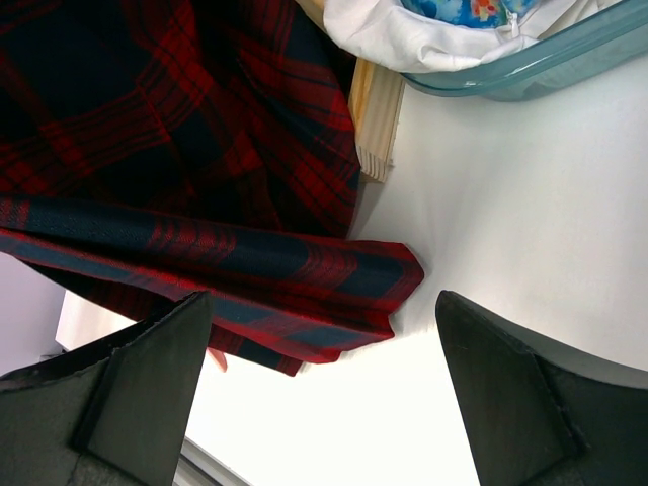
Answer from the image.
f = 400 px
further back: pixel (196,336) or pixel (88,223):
pixel (88,223)
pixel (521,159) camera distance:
0.272 meters
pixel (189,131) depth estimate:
0.237 meters
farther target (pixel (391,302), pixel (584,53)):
pixel (391,302)
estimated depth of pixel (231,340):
0.299 meters
